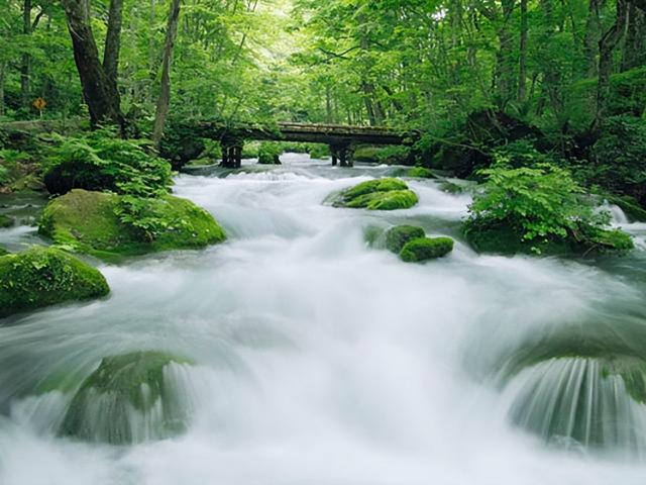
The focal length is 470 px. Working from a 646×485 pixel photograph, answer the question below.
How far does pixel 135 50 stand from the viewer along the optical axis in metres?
11.7

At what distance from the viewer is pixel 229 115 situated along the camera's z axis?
14969mm

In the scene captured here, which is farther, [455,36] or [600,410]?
[455,36]

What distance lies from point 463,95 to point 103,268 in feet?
32.2

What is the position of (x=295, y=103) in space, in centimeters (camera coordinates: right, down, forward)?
(-150, -751, 2517)

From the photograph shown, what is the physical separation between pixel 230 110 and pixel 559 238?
11.3 metres

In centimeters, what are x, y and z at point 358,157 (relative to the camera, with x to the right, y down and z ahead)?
(176, -419, 2284)

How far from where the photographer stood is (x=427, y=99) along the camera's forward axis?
13.2 m

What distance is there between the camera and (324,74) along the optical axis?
61.7 feet

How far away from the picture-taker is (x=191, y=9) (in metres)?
11.9

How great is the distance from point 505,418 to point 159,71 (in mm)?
10929

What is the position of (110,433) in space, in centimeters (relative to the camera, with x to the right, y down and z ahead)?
(-137, 123, 300)

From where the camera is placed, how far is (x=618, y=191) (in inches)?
388

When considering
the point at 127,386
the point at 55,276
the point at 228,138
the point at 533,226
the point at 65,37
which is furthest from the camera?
the point at 228,138

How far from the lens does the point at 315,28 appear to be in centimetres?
2067

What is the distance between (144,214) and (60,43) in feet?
29.6

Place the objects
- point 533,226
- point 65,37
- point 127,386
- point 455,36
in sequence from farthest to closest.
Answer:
point 65,37, point 455,36, point 533,226, point 127,386

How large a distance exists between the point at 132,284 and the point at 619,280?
19.7ft

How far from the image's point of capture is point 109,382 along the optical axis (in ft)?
10.6

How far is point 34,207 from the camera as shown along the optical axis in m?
8.16

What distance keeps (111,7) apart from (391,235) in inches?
305

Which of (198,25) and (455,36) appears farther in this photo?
(198,25)
